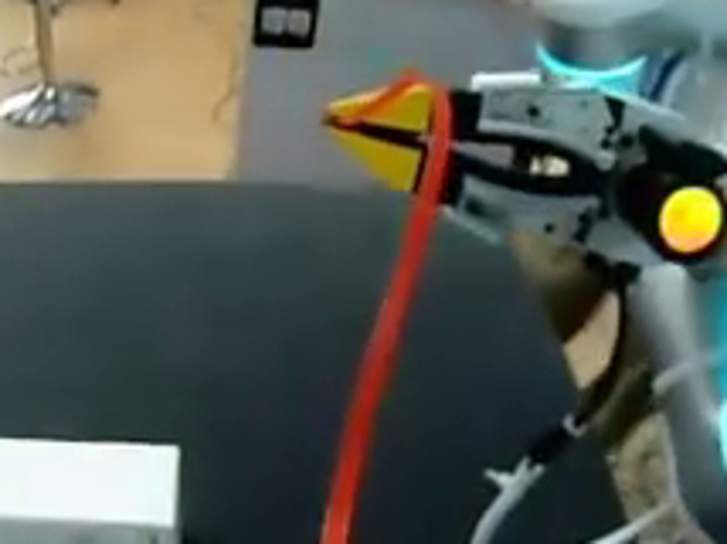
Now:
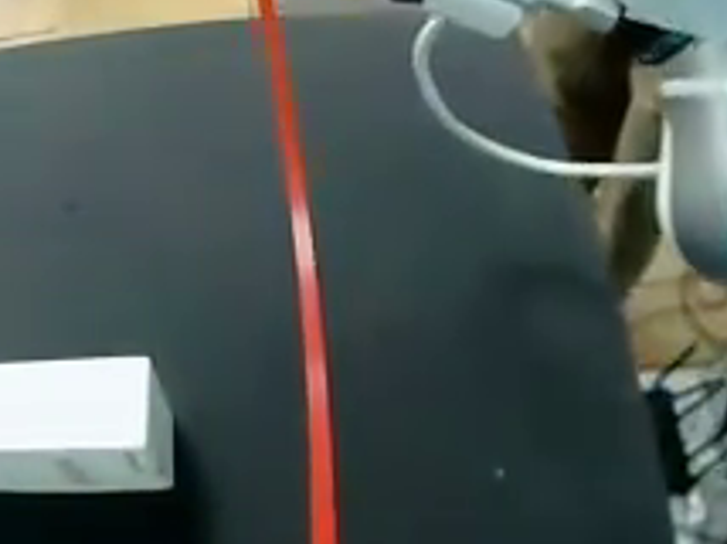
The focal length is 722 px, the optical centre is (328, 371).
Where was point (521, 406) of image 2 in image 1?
[514, 527]
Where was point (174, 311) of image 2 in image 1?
[182, 431]
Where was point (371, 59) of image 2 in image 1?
[366, 224]
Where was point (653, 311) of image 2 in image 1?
hidden
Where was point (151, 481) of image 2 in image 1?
out of view
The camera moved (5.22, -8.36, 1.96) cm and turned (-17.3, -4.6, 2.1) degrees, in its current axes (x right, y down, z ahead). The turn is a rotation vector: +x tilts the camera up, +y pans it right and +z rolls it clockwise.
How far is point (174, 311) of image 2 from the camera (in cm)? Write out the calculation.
In image 1: (182, 431)
Lens distortion: small
Without the rotation = (182, 431) rotated by (17.3, 4.6, -2.1) degrees = (238, 215)
Disparity in y = 215 − 311 = -96 px
Pixels from centre = 215 − 371 = -156 px
Depth = (focal length × move down − pixels from centre × move ahead) ÷ disparity = (722 × (-8.36) − (-156) × 1.96) ÷ (-96) = (-6035.92 − (-305.76)) ÷ (-96) = -5730.16 ÷ (-96) = 59.7 cm
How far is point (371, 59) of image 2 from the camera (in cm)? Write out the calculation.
In image 1: (366, 224)
Lens distortion: too large to triangulate
Depth by eye ≈ 73.6 cm
